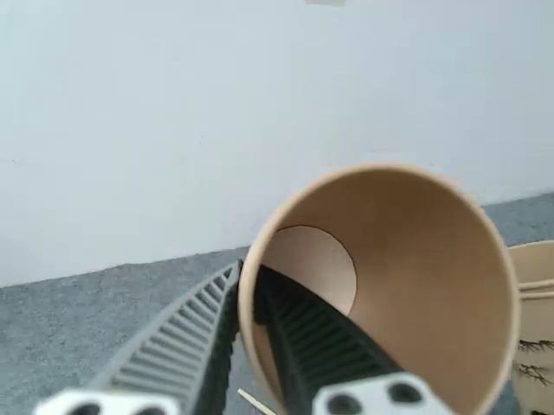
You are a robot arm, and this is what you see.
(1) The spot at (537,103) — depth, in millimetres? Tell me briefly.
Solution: The camera is separated from the spot at (537,103) by 643 millimetres.
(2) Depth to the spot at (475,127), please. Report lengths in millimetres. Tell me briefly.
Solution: The spot at (475,127) lies at roughly 633 millimetres from the camera.
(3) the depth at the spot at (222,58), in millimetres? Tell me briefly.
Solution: The camera is separated from the spot at (222,58) by 480 millimetres.
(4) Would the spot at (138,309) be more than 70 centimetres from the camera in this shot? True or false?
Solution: false
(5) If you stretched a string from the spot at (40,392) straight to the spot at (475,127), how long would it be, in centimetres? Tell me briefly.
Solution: Between the spot at (40,392) and the spot at (475,127), the distance is 69.2 centimetres.
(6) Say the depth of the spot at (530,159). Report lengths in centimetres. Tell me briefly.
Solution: From the lens, the spot at (530,159) is about 69.9 centimetres away.
